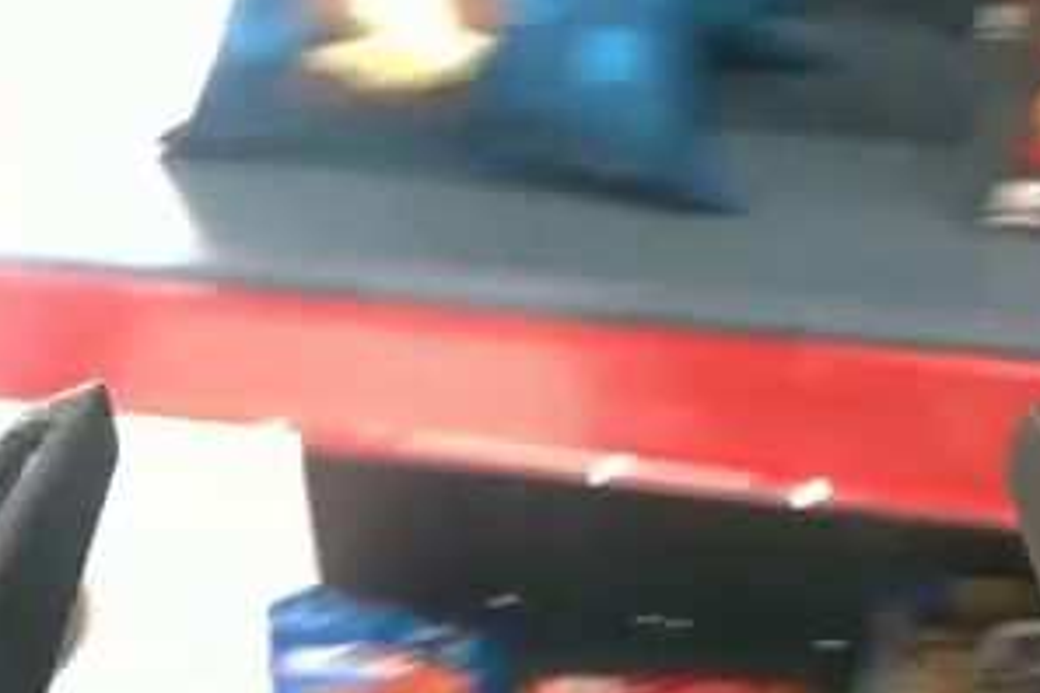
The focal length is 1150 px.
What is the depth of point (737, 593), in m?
0.606
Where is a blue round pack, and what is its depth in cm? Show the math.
Location: (463, 19)
Opposite edges: (225, 33), (705, 33)
Size in the image = 705 - 225 = 480 px
True size ≈ 14.3 cm
Depth = focal length × true size / size in the image = 1150 × 14.3 / 480 = 34.3 cm
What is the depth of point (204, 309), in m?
0.318
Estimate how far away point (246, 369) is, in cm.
32.1
